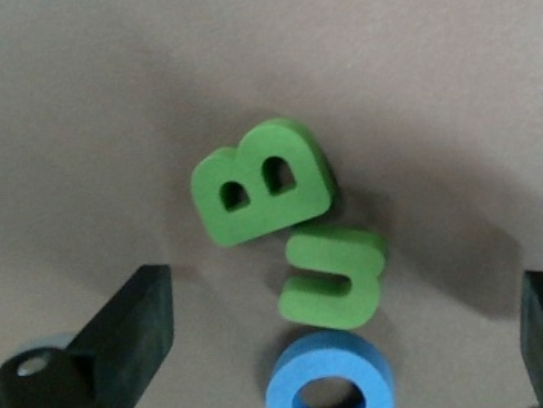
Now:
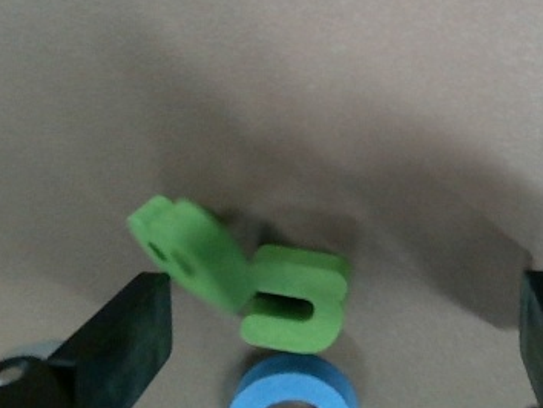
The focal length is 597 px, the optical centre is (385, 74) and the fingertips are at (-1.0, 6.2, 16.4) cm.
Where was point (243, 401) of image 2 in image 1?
[281, 377]
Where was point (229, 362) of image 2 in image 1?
[266, 340]
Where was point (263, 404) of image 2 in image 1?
[301, 380]
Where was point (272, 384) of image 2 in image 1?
[310, 360]
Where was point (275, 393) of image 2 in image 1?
[314, 369]
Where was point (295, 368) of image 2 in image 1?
[333, 344]
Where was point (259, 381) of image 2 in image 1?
[298, 357]
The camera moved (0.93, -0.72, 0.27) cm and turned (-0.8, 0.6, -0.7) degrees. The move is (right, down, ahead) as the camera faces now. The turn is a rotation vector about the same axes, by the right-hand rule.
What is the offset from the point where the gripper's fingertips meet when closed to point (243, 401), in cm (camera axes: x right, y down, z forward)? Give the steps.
Same point in image 1: (281, 377)
Lens distortion: small
Without the rotation = (281, 377) rotated by (0.8, -0.6, 0.7) degrees = (272, 366)
Disparity in y = 366 − 401 = -35 px
Pixels from centre = 366 − 74 = 292 px
Depth = (focal length × move down − pixels from centre × move ahead) ÷ disparity = (597 × (-0.72) − 292 × 0.27) ÷ (-35) = (-429.84 − 78.84) ÷ (-35) = -508.68 ÷ (-35) = 14.5 cm
Right of the camera = (x − centre x) × depth ÷ focal length = (243 − 385) × 14.5 ÷ 597 = -3.4 cm
Down from the camera = (y − centre y) × depth ÷ focal length = (401 − 74) × 14.5 ÷ 597 = 7.9 cm
From the fingertips = (right, down, depth) − fingertips = (-3.4, 7.9, 14.5) − (-1.0, 6.2, 16.4) = (-2.4, 1.7, -1.9) cm
Between the fingers? maybe
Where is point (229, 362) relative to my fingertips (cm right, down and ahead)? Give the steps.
Same point in image 1: (266, 340)
Lens distortion: small
Without the rotation = (266, 340) rotated by (0.8, -0.6, 0.7) degrees = (257, 329)
Disparity in y = 329 − 362 = -33 px
Pixels from centre = 329 − 74 = 255 px
Depth = (focal length × move down − pixels from centre × move ahead) ÷ disparity = (597 × (-0.72) − 255 × 0.27) ÷ (-33) = (-429.84 − 68.85) ÷ (-33) = -498.69 ÷ (-33) = 15.1 cm
Right of the camera = (x − centre x) × depth ÷ focal length = (229 − 385) × 15.1 ÷ 597 = -3.9 cm
Down from the camera = (y − centre y) × depth ÷ focal length = (362 − 74) × 15.1 ÷ 597 = 7.3 cm
From the fingertips = (right, down, depth) − fingertips = (-3.9, 7.3, 15.1) − (-1.0, 6.2, 16.4) = (-2.9, 1.1, -1.3) cm
Between the fingers? maybe
